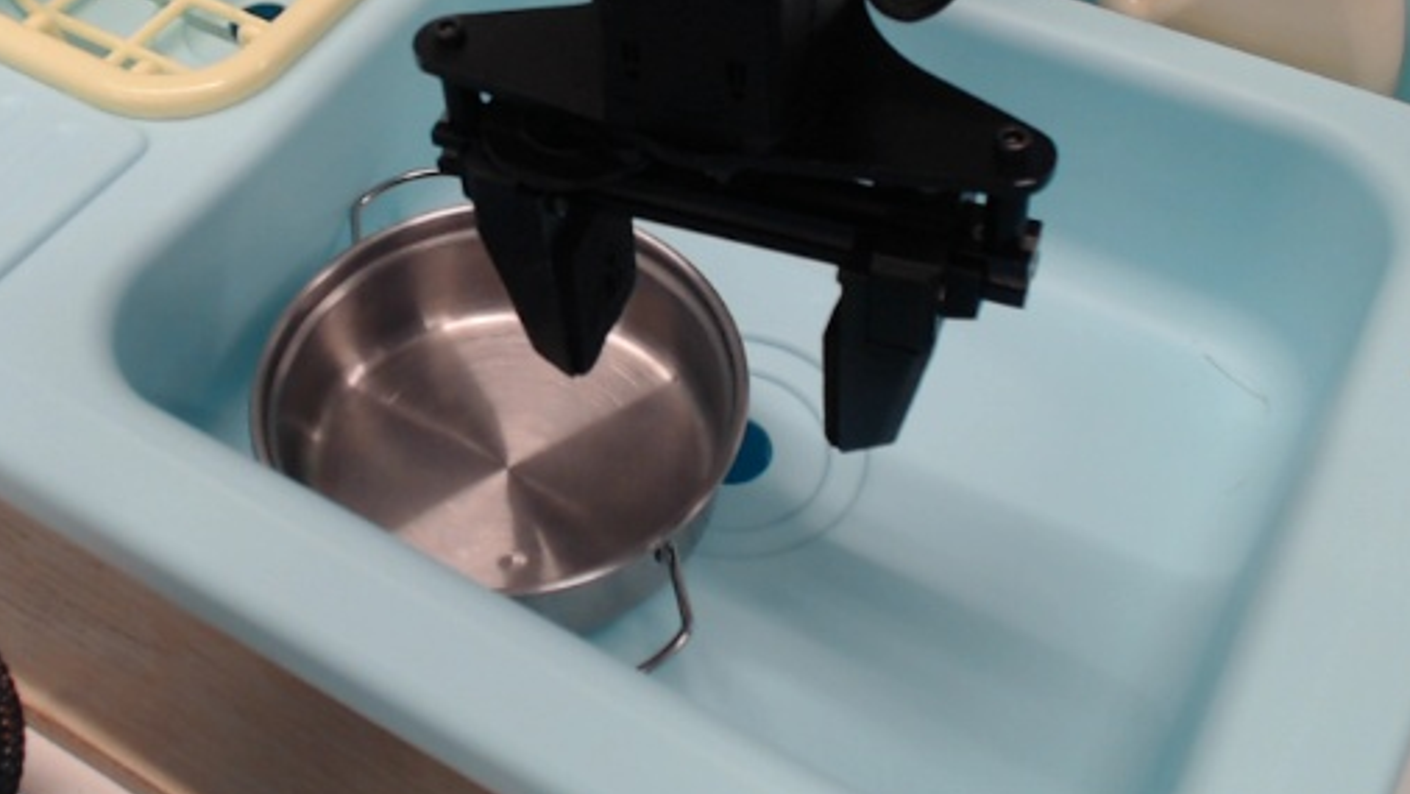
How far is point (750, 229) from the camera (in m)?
0.27
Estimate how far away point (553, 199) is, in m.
0.27
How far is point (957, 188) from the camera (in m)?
0.24
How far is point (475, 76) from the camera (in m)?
0.27
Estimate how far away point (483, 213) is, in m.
0.28
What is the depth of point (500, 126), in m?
0.28
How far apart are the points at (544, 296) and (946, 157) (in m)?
0.08
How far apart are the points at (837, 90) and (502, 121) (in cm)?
5.5
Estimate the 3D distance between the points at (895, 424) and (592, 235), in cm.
6.1
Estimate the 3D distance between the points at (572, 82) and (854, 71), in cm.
4.3
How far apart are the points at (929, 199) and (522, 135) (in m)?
0.07
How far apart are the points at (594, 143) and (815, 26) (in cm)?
4.7
